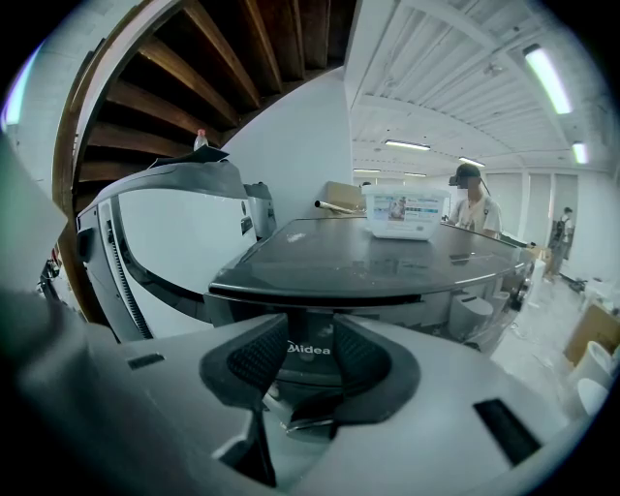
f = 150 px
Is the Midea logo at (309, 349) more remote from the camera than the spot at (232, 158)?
Nope
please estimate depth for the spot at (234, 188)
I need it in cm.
44.2cm
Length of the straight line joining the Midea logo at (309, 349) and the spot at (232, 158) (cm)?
176.3cm
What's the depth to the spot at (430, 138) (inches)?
99.1in
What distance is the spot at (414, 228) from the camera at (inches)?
9.4in
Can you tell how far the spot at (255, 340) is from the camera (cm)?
6.5cm
